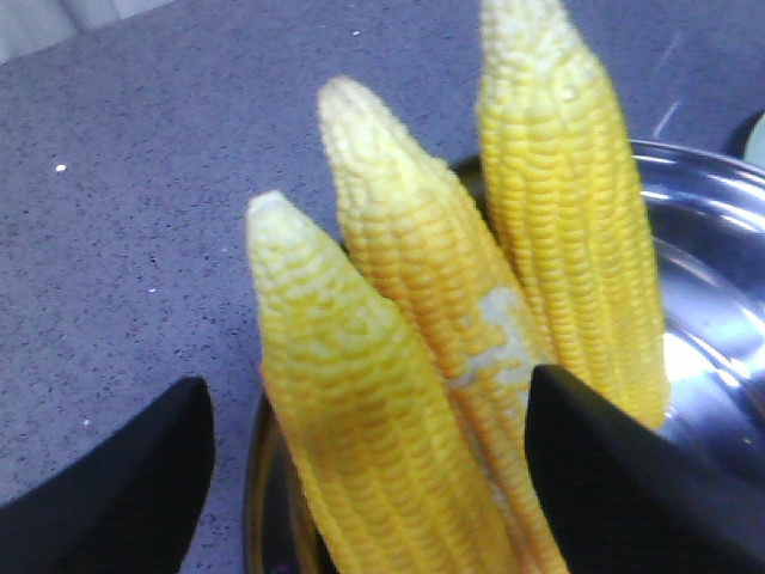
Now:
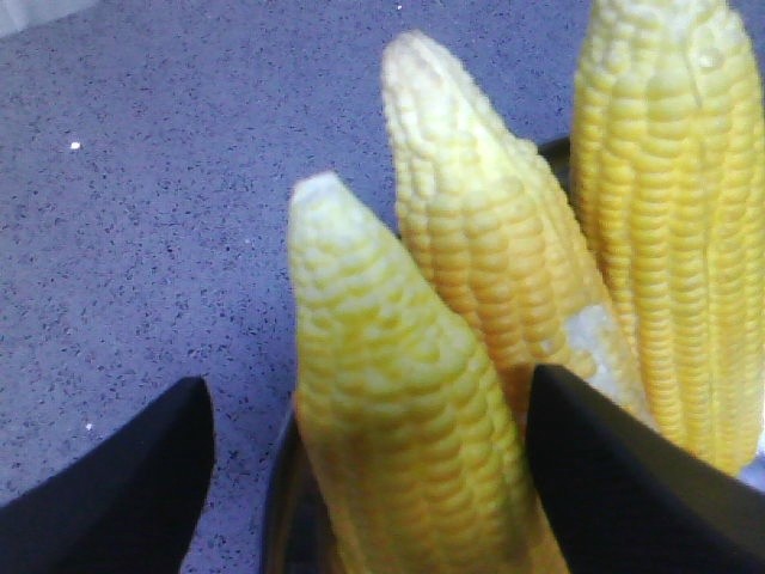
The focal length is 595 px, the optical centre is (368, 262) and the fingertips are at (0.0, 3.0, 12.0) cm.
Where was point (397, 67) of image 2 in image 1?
[329, 105]
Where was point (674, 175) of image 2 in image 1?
[553, 182]
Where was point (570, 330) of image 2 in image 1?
[483, 308]
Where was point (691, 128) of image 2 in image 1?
[561, 146]
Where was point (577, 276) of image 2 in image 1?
[485, 265]
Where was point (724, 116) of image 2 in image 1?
[586, 136]
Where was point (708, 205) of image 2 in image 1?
[583, 205]
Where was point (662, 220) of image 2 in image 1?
[550, 219]
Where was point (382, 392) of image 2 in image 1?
[323, 358]
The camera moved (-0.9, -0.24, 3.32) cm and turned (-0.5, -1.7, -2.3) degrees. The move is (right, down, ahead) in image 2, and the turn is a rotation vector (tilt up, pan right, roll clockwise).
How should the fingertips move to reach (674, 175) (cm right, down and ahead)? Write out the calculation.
In image 1: (553, 182)
Lens distortion: small
Corrected for the turn = (553, 182) rotated by (0.5, 1.7, 2.3) degrees = (576, 184)
Disparity in x = 576 - 674 = -98 px
Pixels from centre = 576 - 368 = 208 px
Depth = (focal length × move right - pixels from centre × move ahead) / disparity = (595 × (-0.9) - 208 × 3.32) / (-98) = (-535.5 - 690.56) / (-98) = -1226.06 / (-98) = 12.5 cm
Right of the camera = (x - centre x) × depth / focal length = (674 - 368) × 12.5 / 595 = 6.4 cm
Down from the camera = (y - centre y) × depth / focal length = (175 - 262) × 12.5 / 595 = -1.8 cm
Offset = (right, down, depth) - fingertips = (6.4, -1.8, 12.5) - (0.0, 3.0, 12.0) = (6.4, -4.8, 0.5) cm
Between the fingers? no
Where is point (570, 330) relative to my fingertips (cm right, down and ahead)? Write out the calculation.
In image 1: (483, 308)
Lens distortion: small
Corrected for the turn = (483, 308) rotated by (0.5, 1.7, 2.3) degrees = (499, 308)
Disparity in x = 499 - 570 = -71 px
Pixels from centre = 499 - 368 = 131 px
Depth = (focal length × move right - pixels from centre × move ahead) / disparity = (595 × (-0.9) - 131 × 3.32) / (-71) = (-535.5 - 434.92) / (-71) = -970.42 / (-71) = 13.7 cm
Right of the camera = (x - centre x) × depth / focal length = (570 - 368) × 13.7 / 595 = 4.7 cm
Down from the camera = (y - centre y) × depth / focal length = (330 - 262) × 13.7 / 595 = 1.6 cm
Offset = (right, down, depth) - fingertips = (4.7, 1.6, 13.7) - (0.0, 3.0, 12.0) = (4.7, -1.4, 1.7) cm
Between the fingers? no
